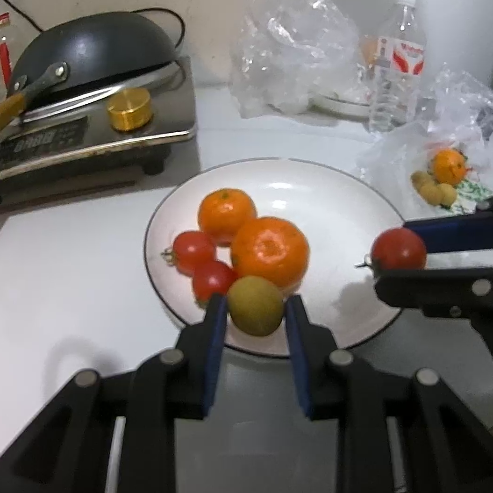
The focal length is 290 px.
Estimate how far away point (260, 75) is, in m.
0.37
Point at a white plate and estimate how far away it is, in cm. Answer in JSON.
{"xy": [340, 214], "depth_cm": 22.2}
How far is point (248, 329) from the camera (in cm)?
11.3
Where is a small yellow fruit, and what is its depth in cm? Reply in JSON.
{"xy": [431, 192], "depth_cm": 23.7}
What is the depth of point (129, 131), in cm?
21.4
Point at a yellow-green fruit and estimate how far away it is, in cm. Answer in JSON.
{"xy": [254, 300], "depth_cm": 11.3}
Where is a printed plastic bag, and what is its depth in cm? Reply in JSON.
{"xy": [296, 43], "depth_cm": 31.2}
